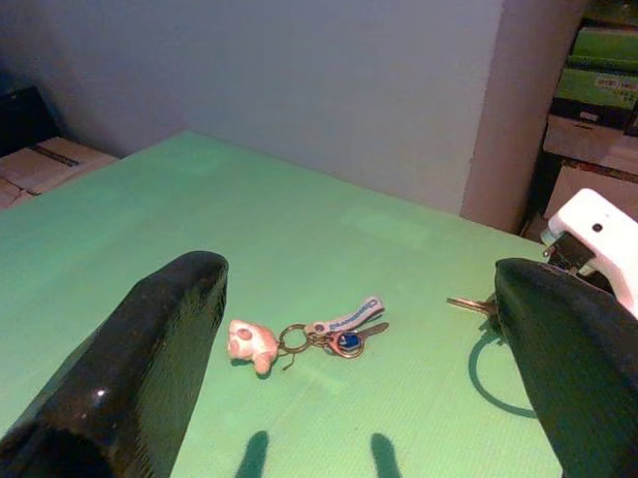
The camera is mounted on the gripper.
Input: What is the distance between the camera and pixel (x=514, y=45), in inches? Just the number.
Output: 15.5
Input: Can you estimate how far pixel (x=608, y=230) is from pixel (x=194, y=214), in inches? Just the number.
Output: 15.0
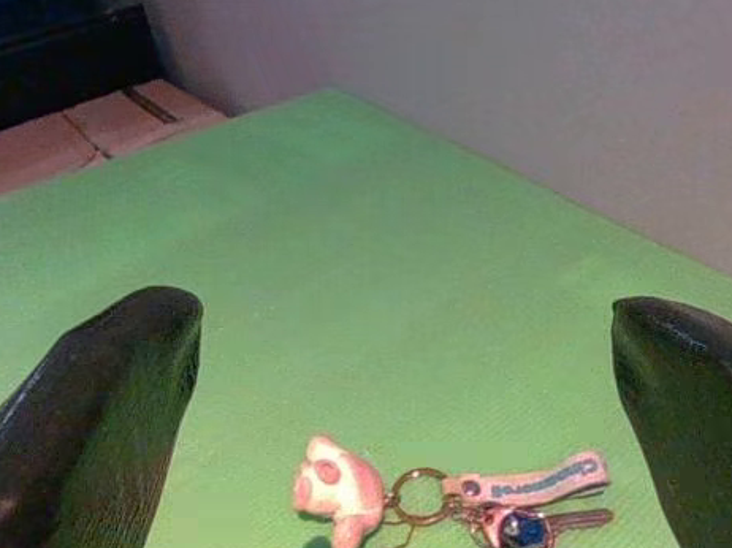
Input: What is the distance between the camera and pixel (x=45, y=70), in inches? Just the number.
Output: 32.1
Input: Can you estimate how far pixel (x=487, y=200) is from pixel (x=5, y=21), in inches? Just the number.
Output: 29.4
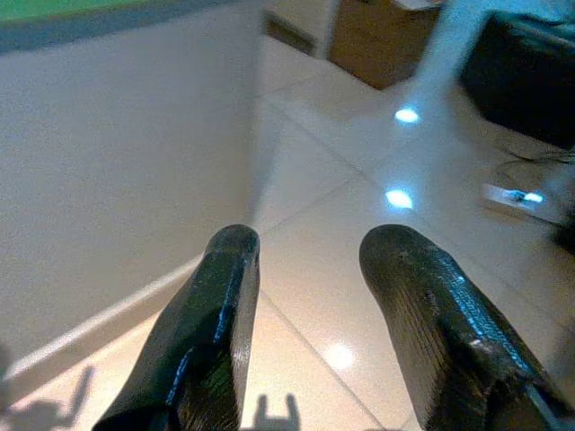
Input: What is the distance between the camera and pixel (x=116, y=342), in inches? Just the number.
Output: 28.6
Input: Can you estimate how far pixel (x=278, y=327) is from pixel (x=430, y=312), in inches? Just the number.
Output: 29.7
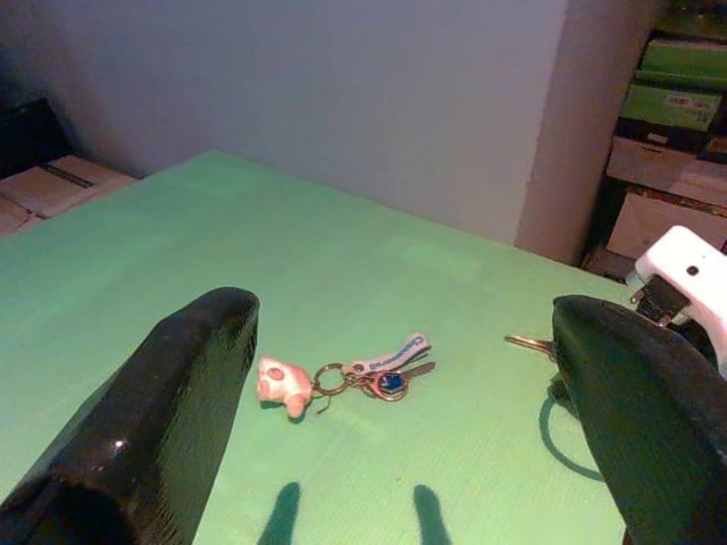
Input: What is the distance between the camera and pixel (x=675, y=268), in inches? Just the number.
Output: 9.4
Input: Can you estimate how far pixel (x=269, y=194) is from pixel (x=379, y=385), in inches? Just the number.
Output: 11.7
